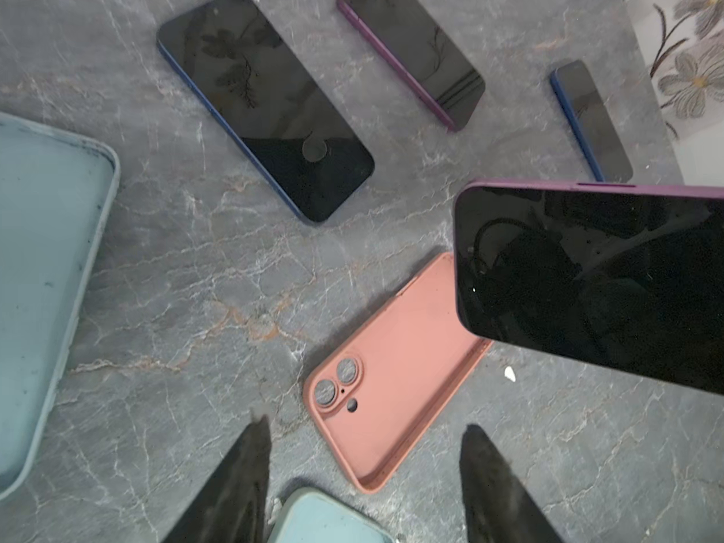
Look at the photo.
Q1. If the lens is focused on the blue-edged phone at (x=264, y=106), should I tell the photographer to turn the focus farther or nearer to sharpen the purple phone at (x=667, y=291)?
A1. Nearer.

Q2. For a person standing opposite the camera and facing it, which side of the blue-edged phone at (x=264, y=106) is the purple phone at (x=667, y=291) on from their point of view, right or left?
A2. Left.

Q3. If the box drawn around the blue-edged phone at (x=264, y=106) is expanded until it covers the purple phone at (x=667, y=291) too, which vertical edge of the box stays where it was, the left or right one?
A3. Left.

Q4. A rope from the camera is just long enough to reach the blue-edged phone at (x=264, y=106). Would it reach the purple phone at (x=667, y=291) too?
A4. Yes.

